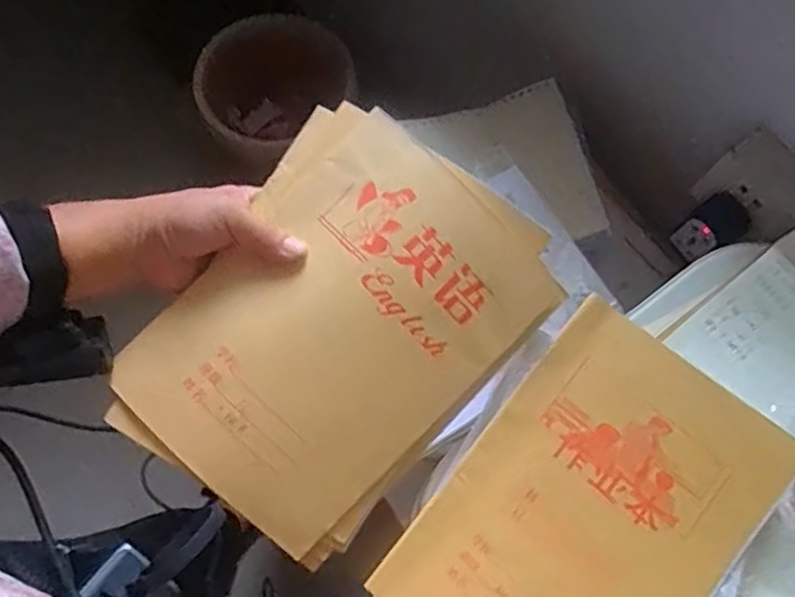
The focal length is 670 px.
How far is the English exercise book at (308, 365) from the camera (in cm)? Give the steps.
Edges: (466, 172), (210, 489)
Actual span ≈ 27.1 cm
Apparent span = √((466 − 210)² + (489 − 172)²) = 407 px
Distance = focal length × actual span ÷ apparent span = 670 × 27.1 ÷ 407 = 44.6 cm
